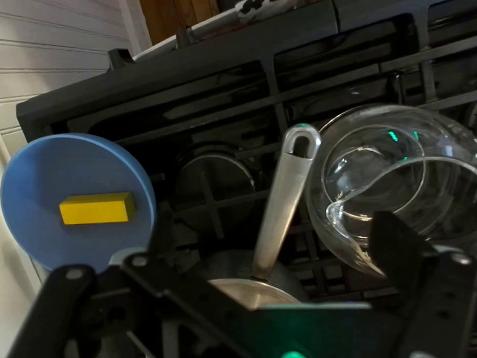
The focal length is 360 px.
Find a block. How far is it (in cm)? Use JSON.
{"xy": [94, 211], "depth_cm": 42.4}
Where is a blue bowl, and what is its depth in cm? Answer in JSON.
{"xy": [38, 184], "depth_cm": 42.9}
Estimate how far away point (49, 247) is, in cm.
42.9
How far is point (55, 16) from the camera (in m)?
0.75
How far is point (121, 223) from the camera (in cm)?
44.0
